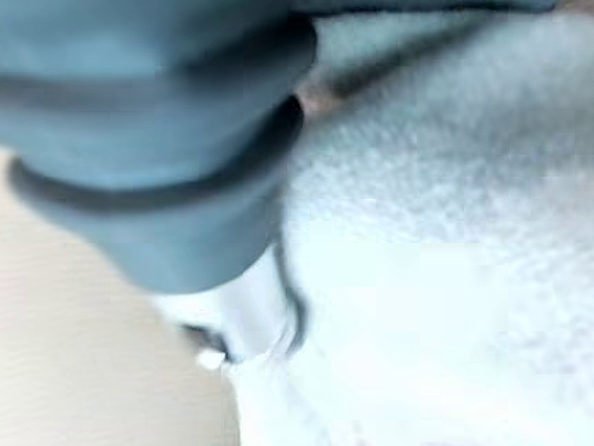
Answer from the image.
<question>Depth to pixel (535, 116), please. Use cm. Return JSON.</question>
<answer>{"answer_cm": 8.3}</answer>
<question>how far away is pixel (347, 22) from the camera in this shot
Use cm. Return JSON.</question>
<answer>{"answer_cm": 7.4}</answer>
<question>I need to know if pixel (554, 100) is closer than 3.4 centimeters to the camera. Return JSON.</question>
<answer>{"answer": false}</answer>
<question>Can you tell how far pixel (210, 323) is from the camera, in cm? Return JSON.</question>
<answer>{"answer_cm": 7.8}</answer>
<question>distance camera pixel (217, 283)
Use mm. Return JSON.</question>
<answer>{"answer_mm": 73}</answer>
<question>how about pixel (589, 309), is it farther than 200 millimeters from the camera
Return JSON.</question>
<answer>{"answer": false}</answer>
